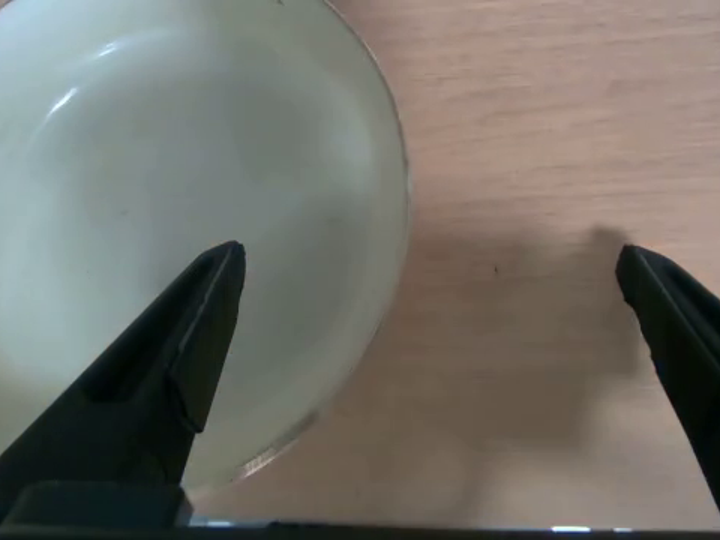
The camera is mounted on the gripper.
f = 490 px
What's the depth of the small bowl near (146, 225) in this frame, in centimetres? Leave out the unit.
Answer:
17.4
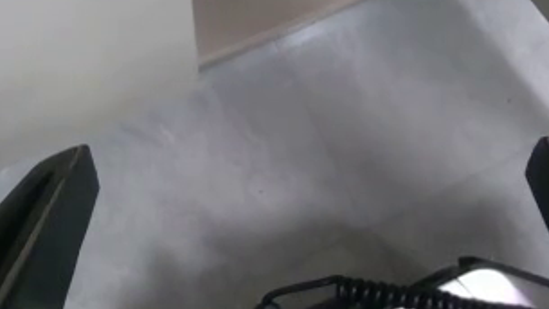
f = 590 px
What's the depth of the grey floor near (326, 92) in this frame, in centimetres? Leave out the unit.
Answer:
76.4
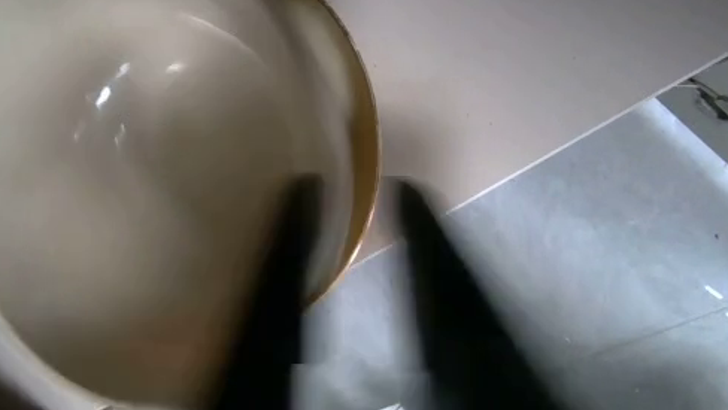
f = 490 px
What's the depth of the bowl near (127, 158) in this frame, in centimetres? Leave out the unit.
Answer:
16.5
